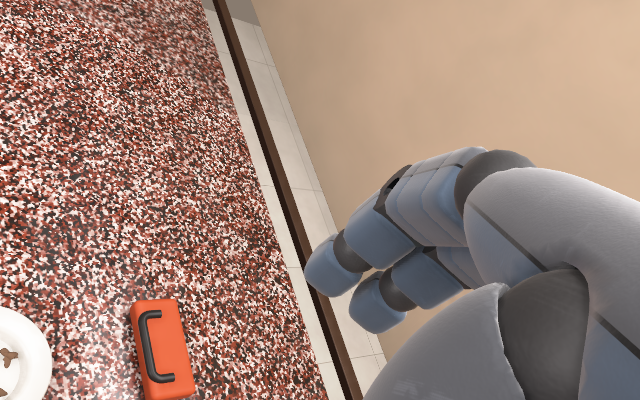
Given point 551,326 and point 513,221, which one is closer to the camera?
point 551,326

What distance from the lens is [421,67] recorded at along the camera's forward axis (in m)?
1.079

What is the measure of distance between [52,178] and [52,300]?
0.195m

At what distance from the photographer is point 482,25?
985 mm

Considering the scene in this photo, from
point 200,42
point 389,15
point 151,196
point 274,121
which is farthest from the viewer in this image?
point 274,121

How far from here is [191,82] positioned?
1152mm

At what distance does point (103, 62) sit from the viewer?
3.391ft

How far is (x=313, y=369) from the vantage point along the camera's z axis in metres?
0.940

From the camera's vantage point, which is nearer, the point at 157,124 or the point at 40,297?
the point at 40,297

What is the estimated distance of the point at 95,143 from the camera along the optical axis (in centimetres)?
92.3

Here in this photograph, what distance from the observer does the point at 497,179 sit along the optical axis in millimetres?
103

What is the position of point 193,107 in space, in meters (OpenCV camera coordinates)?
(-0.247, -0.181, 1.115)

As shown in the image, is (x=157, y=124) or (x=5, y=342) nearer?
(x=5, y=342)

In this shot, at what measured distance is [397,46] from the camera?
3.701ft

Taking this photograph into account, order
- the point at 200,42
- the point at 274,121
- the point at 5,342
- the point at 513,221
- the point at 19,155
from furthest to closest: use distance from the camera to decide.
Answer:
the point at 274,121 > the point at 200,42 > the point at 19,155 > the point at 5,342 > the point at 513,221

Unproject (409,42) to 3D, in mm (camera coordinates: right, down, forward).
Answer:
(173, -305, 1106)

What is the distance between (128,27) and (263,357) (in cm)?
69.6

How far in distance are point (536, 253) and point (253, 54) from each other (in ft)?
9.982

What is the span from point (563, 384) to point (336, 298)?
234.0 cm

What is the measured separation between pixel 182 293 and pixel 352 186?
0.462 metres

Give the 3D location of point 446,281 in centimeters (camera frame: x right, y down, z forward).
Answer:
(3.6, 2.3, 16.1)

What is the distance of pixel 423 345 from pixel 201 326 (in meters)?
0.821

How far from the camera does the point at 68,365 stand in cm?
71.0
